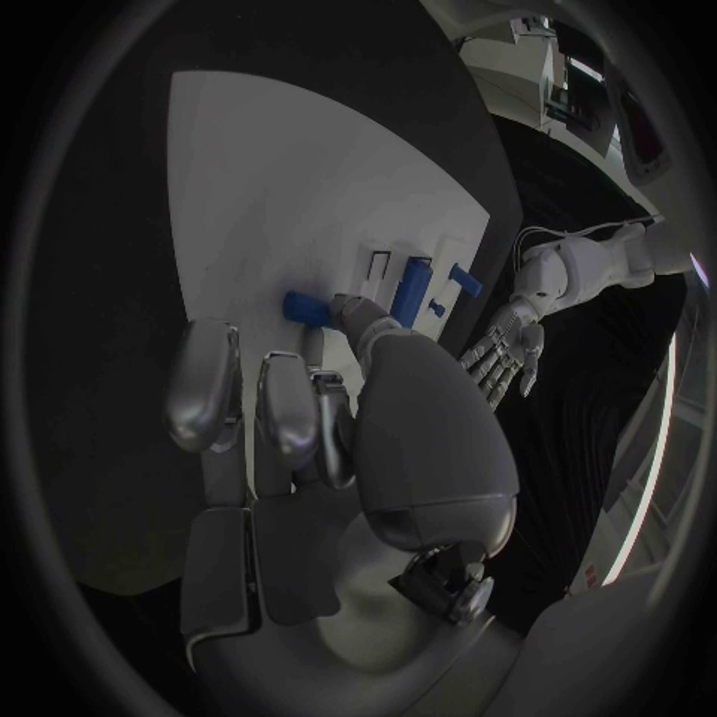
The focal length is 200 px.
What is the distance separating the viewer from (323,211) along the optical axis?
4.50 inches

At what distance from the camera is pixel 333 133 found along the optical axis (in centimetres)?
8.9

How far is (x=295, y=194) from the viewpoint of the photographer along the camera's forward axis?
0.319ft

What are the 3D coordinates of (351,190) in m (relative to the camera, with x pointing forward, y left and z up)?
(0.118, 0.002, 0.090)

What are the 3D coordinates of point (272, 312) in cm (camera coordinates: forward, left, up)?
(12.8, 5.6, 2.4)

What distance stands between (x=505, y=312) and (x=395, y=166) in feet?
1.09

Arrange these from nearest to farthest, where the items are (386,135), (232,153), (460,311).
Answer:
(232,153), (386,135), (460,311)

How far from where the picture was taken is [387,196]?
0.14 m

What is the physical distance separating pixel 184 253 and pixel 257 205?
0.140 ft

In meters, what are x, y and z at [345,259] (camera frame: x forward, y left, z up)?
(0.145, 0.007, 0.059)

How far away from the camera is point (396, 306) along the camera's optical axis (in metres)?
0.18

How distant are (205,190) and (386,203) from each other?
0.13m

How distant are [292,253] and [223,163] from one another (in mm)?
59

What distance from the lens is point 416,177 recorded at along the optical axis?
14.4 cm

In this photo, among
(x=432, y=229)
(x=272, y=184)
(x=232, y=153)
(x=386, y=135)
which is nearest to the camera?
(x=232, y=153)

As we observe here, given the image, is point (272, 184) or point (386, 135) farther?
point (386, 135)

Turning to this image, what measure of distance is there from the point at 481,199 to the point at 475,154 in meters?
0.08

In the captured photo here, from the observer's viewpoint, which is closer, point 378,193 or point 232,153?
point 232,153

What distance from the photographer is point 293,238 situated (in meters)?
0.11

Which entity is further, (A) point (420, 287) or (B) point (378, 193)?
(A) point (420, 287)

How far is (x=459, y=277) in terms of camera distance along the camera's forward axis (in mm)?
247

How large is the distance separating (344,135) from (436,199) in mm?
126

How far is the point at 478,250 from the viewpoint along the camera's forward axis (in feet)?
1.07
